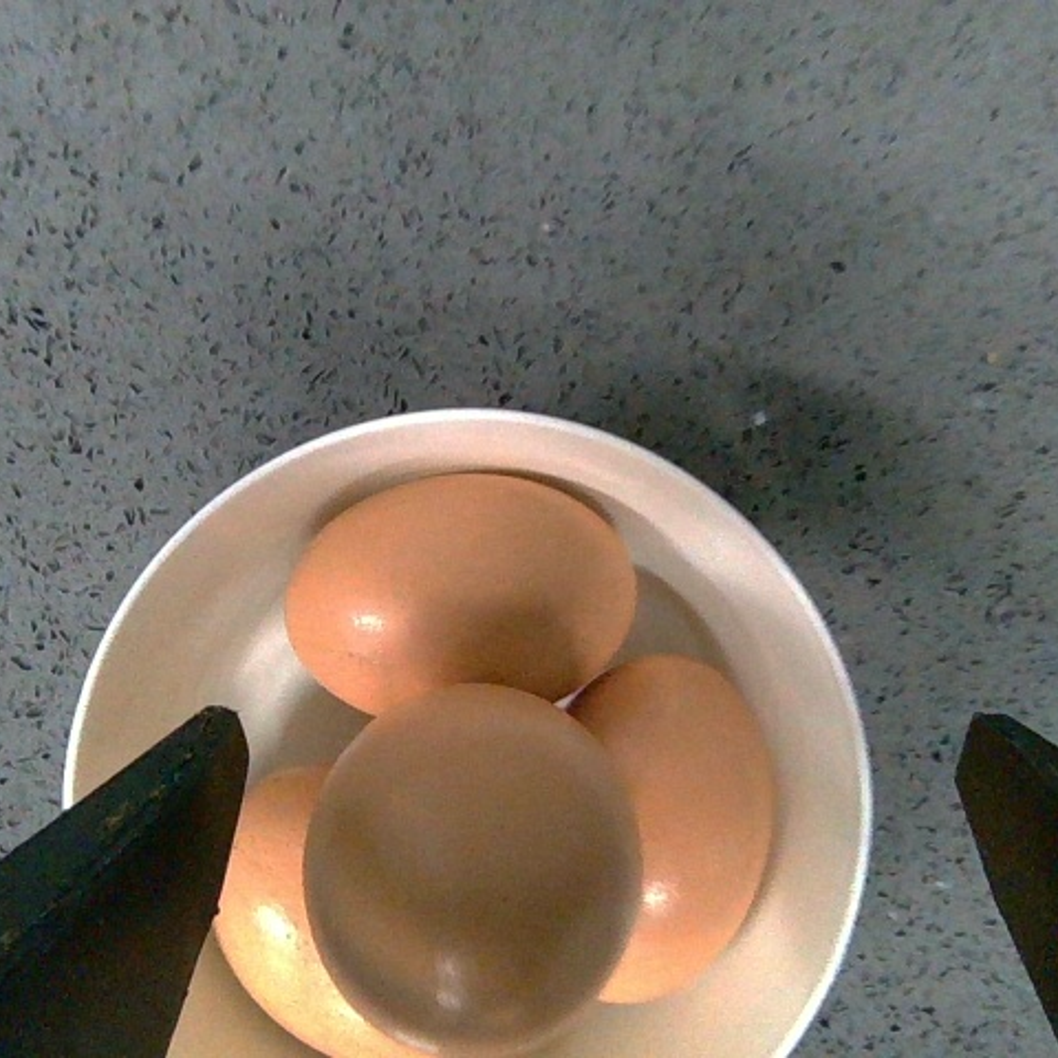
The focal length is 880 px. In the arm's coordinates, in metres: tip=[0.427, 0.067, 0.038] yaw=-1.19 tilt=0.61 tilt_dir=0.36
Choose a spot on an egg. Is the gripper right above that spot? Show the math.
Egg: at (457, 578)
Spot straight below the gripper: (579, 731)
Offset right in the picture ~ -0.016 m
Offset up in the picture ~ 0.019 m
Picture right, in the arm's axes = (cos(yaw), sin(yaw)) = (cos(-1.19), sin(-1.19)) = (0.372, -0.928)
Picture up, in the arm's axes = (-sin(yaw), cos(yaw)) = (0.928, 0.372)
Move = offset right * picture right + offset up * picture up = -0.016 * (0.372, -0.928) + 0.019 * (0.928, 0.372) = (0.012, 0.022) m
Target = tip + move = (0.427, 0.067) + (0.012, 0.022) = (0.439, 0.089) m
Distance to move = sqrt(0.012**2 + 0.022**2) = 0.025 m
Lined up (within 0.02 m)? 0.025 >= 0.02, so no
